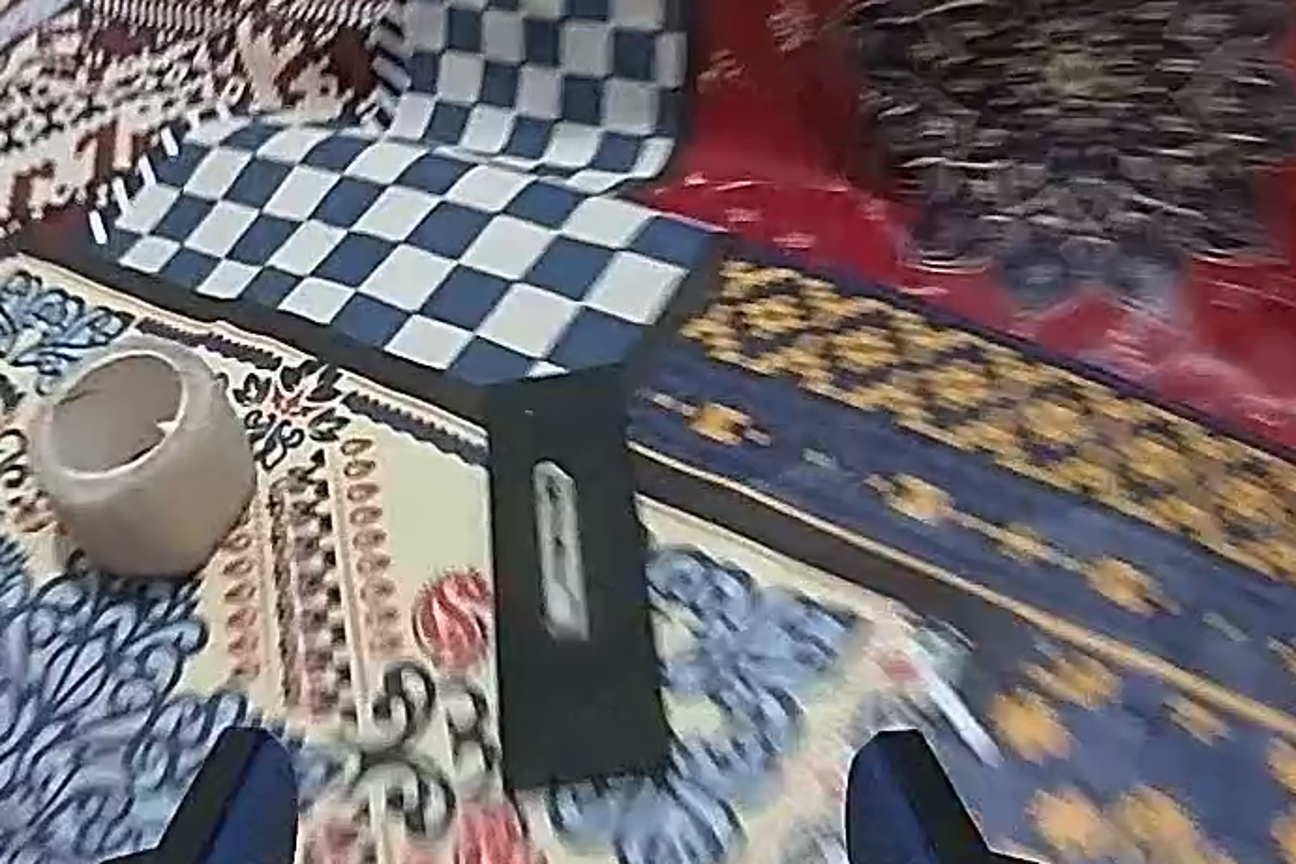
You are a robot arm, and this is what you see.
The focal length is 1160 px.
Query: Which side of the frame, right or left, is free of the tape roll?
Result: right
Query: If the camera photo were rotated 180 degrees, which side of the tape roll would the black card at (567, 538) appear on: right or left?
Result: left
